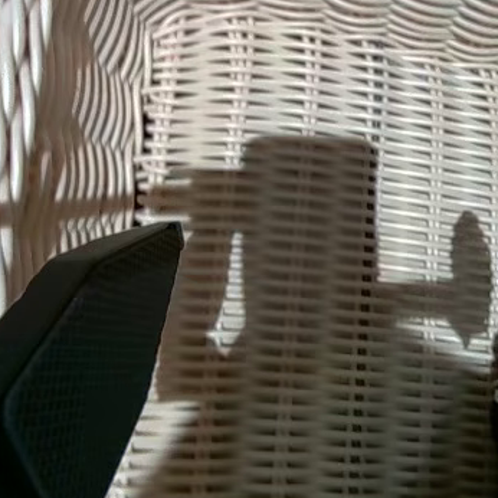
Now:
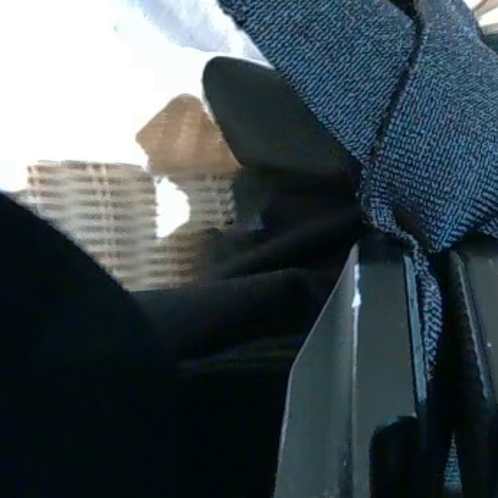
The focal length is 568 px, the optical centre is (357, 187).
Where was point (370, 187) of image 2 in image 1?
moved
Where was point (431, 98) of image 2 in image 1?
moved
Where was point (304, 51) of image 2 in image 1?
moved
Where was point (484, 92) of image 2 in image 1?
moved
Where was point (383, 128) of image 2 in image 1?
moved
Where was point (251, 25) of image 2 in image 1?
moved
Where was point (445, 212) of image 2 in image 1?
moved
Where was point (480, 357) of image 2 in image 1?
on the gripper
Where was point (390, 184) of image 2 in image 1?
moved
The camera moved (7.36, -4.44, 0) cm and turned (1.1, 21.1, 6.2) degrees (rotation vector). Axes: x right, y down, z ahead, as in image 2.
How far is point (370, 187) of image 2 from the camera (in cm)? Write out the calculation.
In image 1: it moved, so can't triangulate
Depth ≈ 9.8 cm
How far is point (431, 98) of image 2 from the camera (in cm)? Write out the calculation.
In image 1: it moved, so can't triangulate
Depth ≈ 9.9 cm
